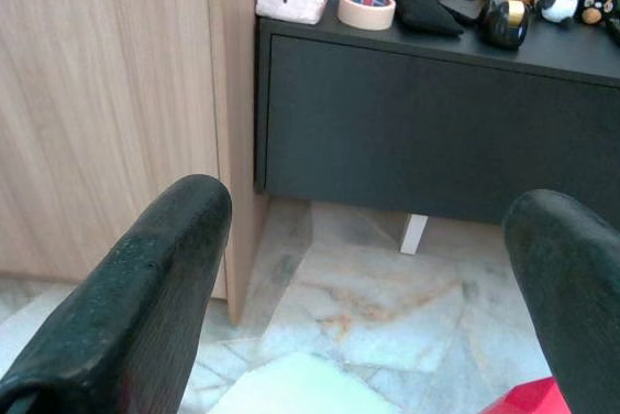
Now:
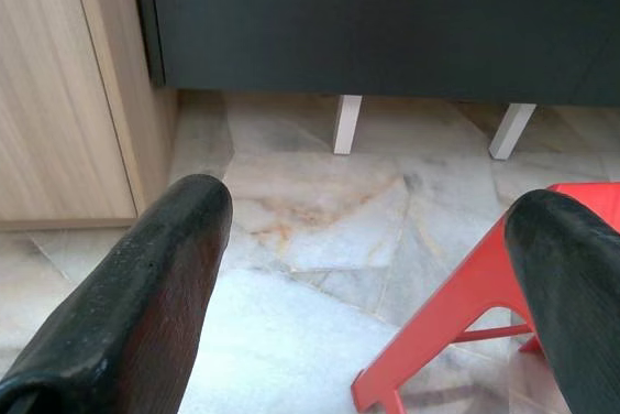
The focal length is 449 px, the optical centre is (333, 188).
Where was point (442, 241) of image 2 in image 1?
[489, 356]
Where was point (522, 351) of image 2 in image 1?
out of view
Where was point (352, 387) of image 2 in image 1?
out of view
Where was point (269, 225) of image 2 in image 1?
[333, 314]
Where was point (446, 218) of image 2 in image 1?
[497, 332]
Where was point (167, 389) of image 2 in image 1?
on the gripper
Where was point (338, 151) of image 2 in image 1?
[404, 250]
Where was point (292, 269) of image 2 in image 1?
[347, 360]
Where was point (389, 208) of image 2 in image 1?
[443, 314]
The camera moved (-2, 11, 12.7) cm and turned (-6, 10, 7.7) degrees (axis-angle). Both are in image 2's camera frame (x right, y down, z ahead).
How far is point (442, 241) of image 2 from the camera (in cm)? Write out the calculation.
Match in image 1: (489, 356)
Lens distortion: small
Corrected for the turn = (489, 356) rotated by (6, -10, -7.7) degrees = (418, 283)
Disparity in y = 283 − 241 = 42 px
Pixels from centre = 283 − 188 = 95 px
Depth = (focal length × move down − pixels from centre × move ahead) / disparity = (449 × 11 − 95 × 12.7) / 42 = (4939 − 1206.5) / 42 = 3732.5 / 42 = 88.9 cm
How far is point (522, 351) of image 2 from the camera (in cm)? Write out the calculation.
Match in image 1: out of view, so can't triangulate
Estimated depth ≈ 74.0 cm
